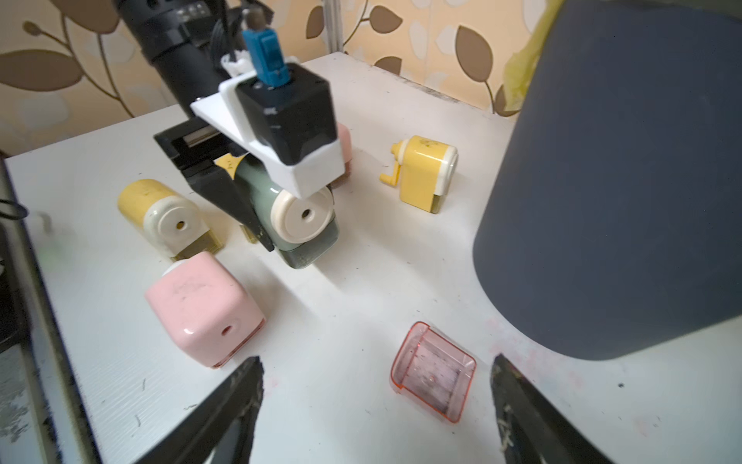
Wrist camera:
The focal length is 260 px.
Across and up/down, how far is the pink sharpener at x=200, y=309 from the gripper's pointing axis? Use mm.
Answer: left by 134 mm / down by 50 mm
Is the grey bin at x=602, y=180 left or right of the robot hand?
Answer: right
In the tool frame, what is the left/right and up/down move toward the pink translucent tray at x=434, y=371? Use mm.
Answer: right by 52 mm / down by 134 mm
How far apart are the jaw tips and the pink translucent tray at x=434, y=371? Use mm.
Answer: 175 mm
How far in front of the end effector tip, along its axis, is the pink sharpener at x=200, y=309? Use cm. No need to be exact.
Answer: 8 cm
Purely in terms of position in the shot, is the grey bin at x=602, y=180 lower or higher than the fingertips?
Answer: higher
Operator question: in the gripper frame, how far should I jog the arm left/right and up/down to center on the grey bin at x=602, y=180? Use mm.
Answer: right by 124 mm / up by 45 mm
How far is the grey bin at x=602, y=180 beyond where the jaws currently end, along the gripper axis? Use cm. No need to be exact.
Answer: 8 cm
